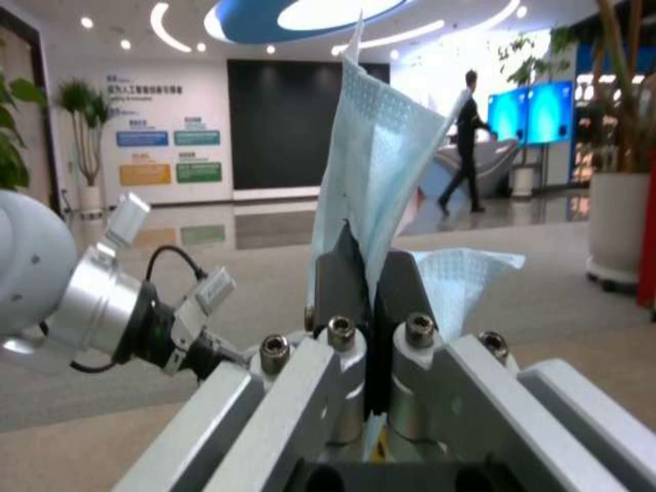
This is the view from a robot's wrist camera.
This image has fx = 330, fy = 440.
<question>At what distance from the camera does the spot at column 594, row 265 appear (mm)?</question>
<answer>1826 mm</answer>
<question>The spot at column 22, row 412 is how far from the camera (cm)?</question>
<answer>104.2 cm</answer>
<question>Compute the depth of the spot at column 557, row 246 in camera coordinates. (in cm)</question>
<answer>276.0 cm</answer>
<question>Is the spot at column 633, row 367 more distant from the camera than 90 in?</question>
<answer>No</answer>
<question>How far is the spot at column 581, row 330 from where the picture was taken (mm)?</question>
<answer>1375 mm</answer>
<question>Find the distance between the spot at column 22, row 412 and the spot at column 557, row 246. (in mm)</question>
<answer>3383 mm</answer>
